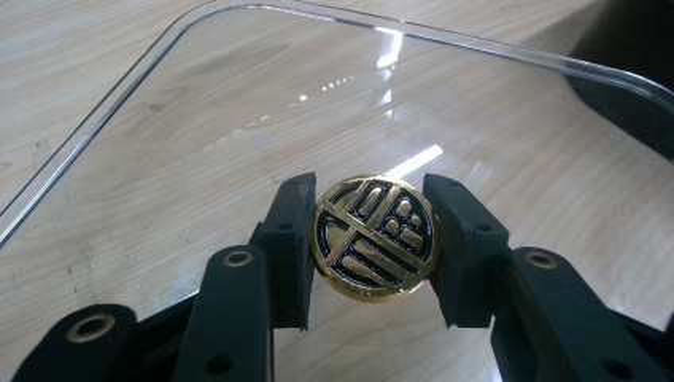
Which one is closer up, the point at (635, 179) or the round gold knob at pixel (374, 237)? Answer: The round gold knob at pixel (374, 237)
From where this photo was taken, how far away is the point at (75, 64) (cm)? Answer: 22.5 centimetres
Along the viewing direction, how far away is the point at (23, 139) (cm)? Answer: 19.3 centimetres
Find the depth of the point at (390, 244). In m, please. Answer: 0.090 metres
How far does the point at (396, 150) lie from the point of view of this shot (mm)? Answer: 186 millimetres
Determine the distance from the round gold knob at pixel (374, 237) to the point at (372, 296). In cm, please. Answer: 1.5 centimetres
